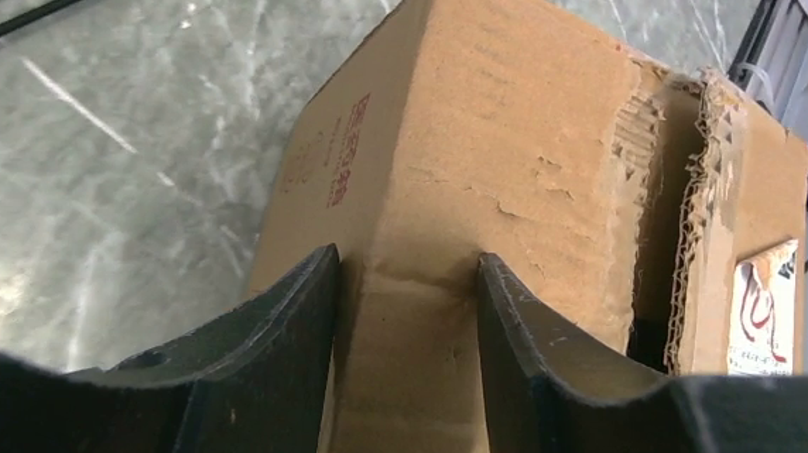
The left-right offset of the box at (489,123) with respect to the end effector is 2.2 cm to the right.
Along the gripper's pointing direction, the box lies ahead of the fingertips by 3.3 cm.
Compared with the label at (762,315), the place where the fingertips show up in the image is higher.
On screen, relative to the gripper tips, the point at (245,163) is higher.
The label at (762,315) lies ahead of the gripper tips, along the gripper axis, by 1.7 cm.
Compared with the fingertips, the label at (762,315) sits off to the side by 13.1 cm to the right.
